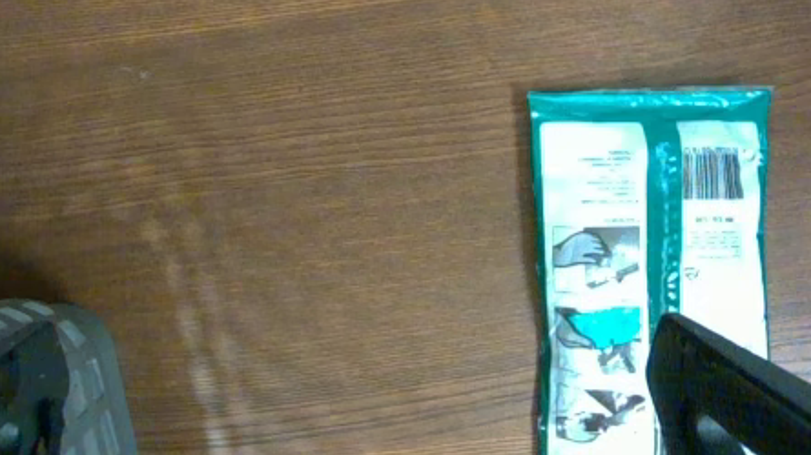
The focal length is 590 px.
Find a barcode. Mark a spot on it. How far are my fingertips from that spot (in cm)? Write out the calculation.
Where the fingertips would meet: at (356, 352), depth ≈ 9.5 cm
Barcode: at (709, 162), depth ≈ 34.7 cm
Forward = object depth − fingertip depth = 34.7 − 9.5 = 25.2 cm
Right of the fingertips ≈ 20.6 cm
Down from the fingertips ≈ -2.2 cm
Straight-line distance = √(forward² + right² + down²) = √(25.2² + 20.6² + (-2.2)²) = 32.6 cm
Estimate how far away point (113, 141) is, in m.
0.391
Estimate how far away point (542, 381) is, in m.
0.364
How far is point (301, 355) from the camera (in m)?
0.376
